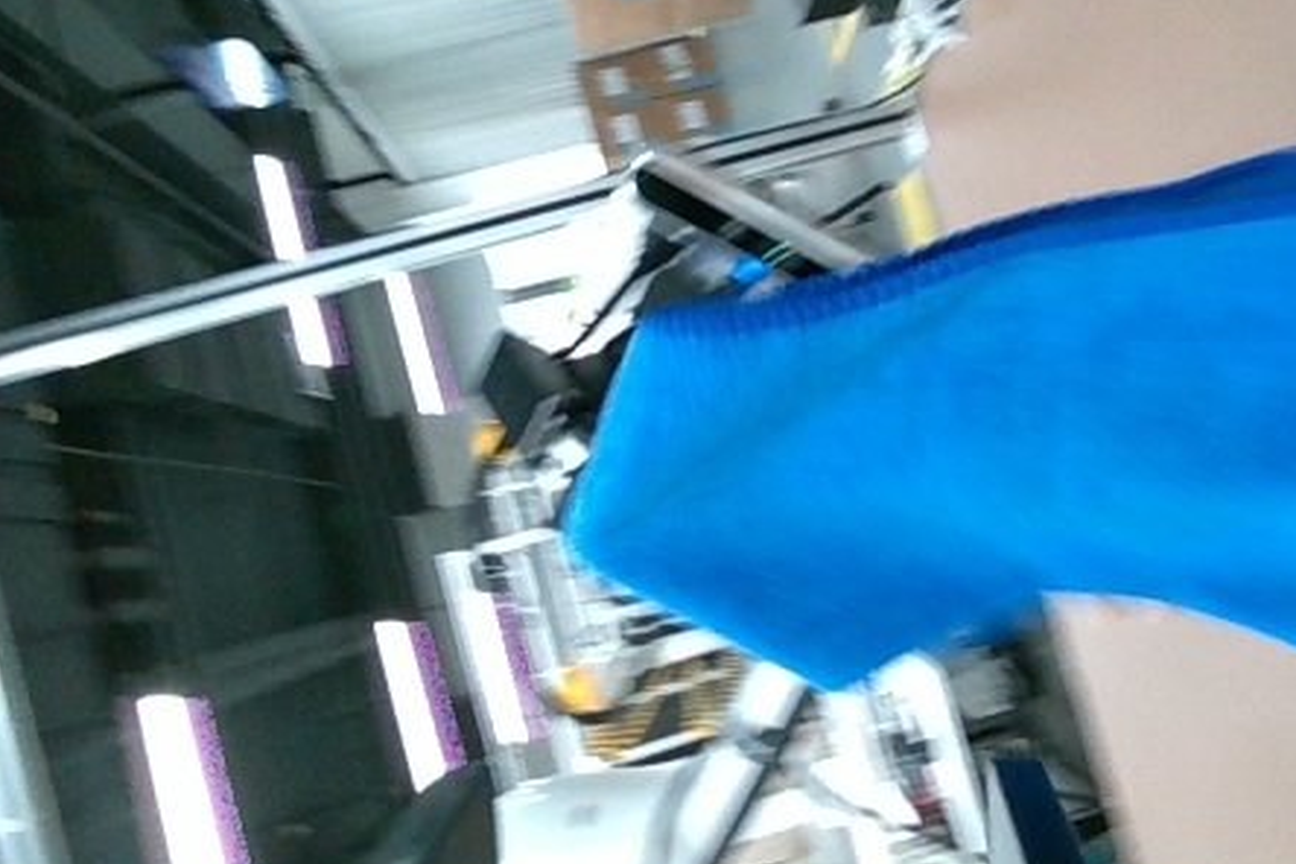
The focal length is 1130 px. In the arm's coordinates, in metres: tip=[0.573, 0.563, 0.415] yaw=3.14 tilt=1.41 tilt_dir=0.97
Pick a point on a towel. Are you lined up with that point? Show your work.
Towel: pixel (1128, 421)
Where the gripper would land if it went straight down: right of the picture
Error right in the picture ≈ -0.052 m
Error up in the picture ≈ -0.027 m
Picture right, in the arm's axes = (cos(yaw), sin(yaw)) = (cos(3.14), sin(3.14)) = (-1.000, 0.002)
Picture up, in the arm's axes = (-sin(yaw), cos(yaw)) = (-0.002, -1.000)
Move = error right × picture right + error up × picture up = -0.052 × (-1.000, 0.002) + (-0.027) × (-0.002, -1.000) = (0.052, 0.027) m
New position = tip + move = (0.573, 0.563) + (0.052, 0.027) = (0.625, 0.590) m
Distance to move = √(0.052² + 0.027²) = 0.059 m
Lined up (within 0.02 m)? 0.059 ≥ 0.02, so no
